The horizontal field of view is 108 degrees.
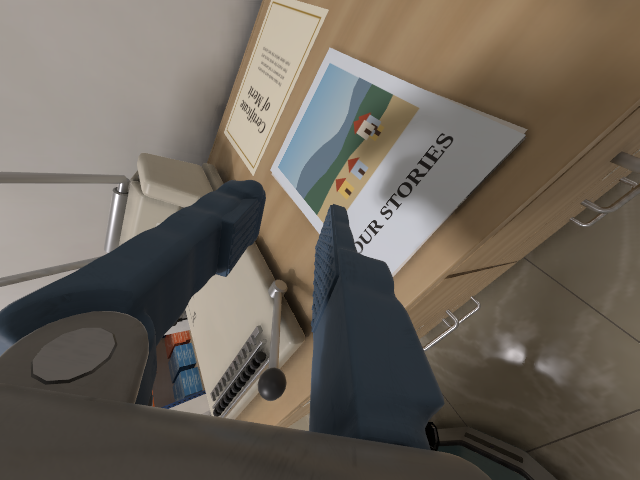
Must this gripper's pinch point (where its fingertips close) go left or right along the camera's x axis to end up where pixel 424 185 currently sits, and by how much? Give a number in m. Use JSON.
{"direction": "right", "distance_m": 0.075}

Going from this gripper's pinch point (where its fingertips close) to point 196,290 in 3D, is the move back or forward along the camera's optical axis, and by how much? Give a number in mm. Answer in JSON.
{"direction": "back", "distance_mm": 56}

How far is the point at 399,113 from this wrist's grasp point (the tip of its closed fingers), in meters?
0.12

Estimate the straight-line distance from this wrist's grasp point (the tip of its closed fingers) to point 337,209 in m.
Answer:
0.02

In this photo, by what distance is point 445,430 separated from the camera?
0.81 meters

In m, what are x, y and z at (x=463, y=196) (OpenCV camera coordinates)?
(0.094, -0.028, 0.154)

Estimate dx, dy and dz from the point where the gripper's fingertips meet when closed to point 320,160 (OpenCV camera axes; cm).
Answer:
(0.0, -7.5, 10.2)

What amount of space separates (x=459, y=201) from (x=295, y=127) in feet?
0.67

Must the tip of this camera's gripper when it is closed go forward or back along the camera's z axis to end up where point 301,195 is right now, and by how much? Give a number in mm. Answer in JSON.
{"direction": "forward", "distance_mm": 120}

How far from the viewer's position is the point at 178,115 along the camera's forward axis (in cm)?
41.4

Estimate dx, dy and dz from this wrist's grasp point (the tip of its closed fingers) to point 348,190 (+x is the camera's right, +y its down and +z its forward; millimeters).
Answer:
(26, -38, 75)

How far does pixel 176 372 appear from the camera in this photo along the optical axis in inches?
87.12

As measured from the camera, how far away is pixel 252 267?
0.941 feet

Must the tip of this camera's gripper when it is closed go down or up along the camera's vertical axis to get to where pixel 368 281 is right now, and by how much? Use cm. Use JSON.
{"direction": "down", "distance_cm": 2.2}

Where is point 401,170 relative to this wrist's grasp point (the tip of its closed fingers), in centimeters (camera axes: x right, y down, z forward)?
(6.3, -4.6, 4.0)

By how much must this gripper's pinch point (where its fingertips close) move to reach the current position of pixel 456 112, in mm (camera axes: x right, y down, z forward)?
(92, -78, 14)

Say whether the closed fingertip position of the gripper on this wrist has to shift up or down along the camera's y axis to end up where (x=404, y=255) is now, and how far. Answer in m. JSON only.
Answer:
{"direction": "down", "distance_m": 0.020}

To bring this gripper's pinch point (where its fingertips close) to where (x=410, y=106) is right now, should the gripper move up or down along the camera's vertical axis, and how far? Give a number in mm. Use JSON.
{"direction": "up", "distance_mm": 95}

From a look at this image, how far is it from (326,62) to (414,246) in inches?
8.47

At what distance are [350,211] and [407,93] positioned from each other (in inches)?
4.04
